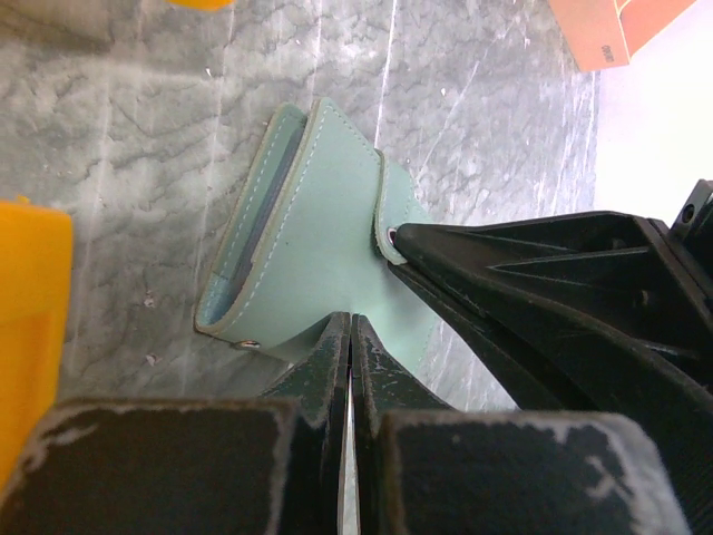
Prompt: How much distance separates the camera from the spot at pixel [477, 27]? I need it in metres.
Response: Depth: 0.24 metres.

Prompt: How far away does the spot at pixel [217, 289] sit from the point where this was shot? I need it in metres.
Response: The camera is 0.13 metres from the spot at pixel [217, 289].

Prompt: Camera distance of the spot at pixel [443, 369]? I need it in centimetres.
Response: I'd estimate 25 centimetres.

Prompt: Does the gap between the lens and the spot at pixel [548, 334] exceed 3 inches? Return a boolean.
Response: true

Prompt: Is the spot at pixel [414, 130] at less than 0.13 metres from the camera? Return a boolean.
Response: false

